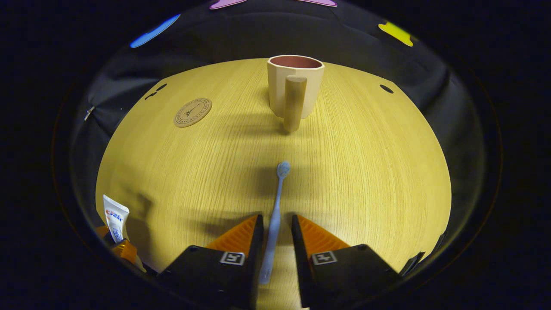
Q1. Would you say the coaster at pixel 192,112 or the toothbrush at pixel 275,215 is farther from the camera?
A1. the coaster

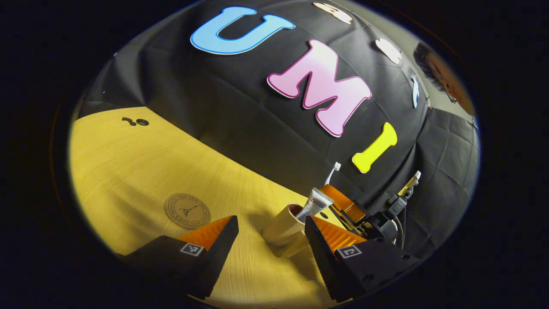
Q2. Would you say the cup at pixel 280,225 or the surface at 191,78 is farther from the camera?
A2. the surface at 191,78

